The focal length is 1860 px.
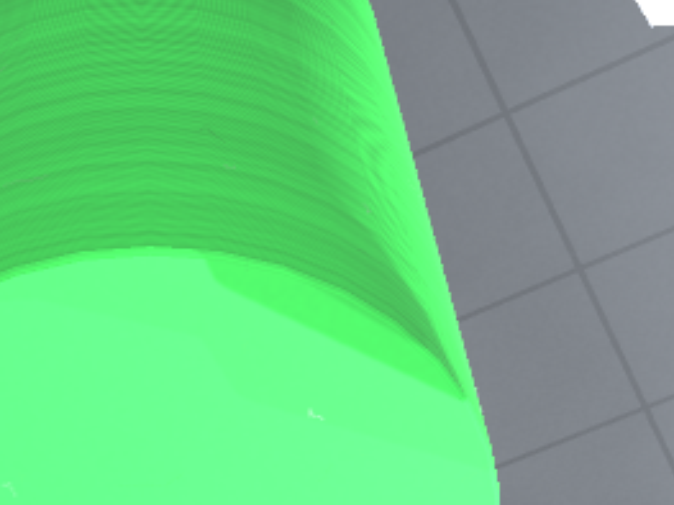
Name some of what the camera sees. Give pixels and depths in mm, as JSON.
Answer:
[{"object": "cylinder", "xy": [142, 344], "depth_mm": 138}]

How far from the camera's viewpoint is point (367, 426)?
5.68 inches

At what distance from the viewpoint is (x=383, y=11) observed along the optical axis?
0.213 meters

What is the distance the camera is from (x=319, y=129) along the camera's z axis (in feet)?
0.520

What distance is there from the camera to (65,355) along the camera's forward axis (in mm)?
138
